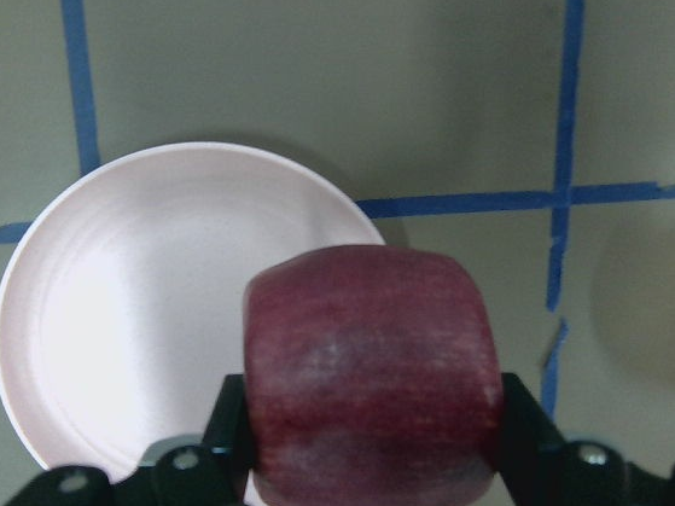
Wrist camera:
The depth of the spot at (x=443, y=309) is 14 cm.
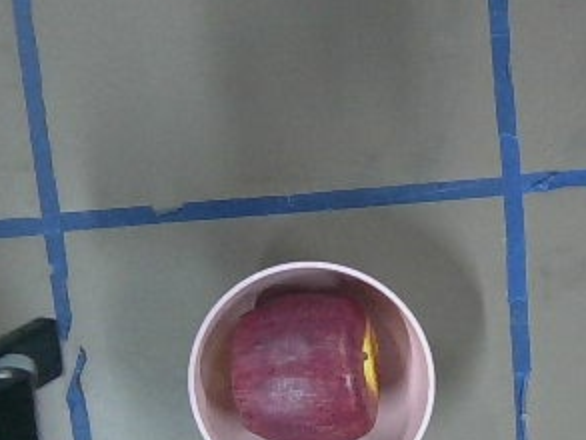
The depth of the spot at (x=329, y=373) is 43 cm.
